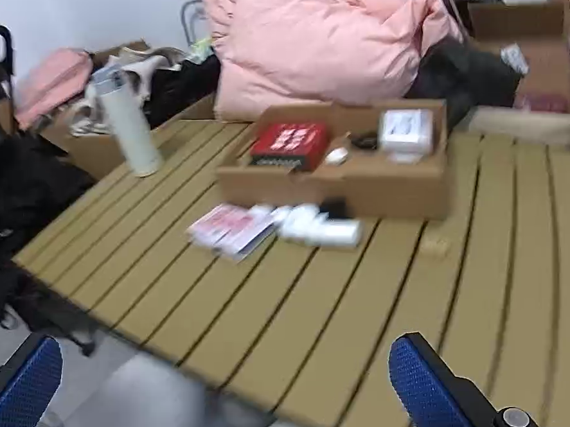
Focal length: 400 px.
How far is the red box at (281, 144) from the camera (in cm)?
67.0
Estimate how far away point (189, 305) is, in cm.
46.1
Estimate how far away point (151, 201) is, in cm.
68.6
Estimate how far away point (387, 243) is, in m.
0.440
